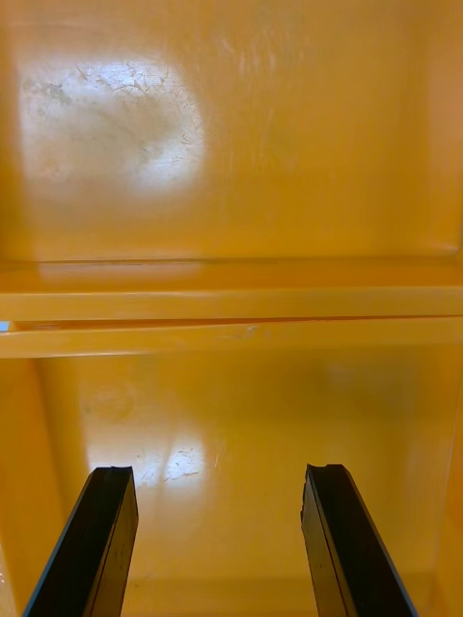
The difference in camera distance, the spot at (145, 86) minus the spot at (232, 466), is -66 millimeters.
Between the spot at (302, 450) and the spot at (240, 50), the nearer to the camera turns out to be the spot at (240, 50).
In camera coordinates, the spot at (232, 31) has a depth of 212 millimeters.
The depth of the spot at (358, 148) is 228 millimeters.
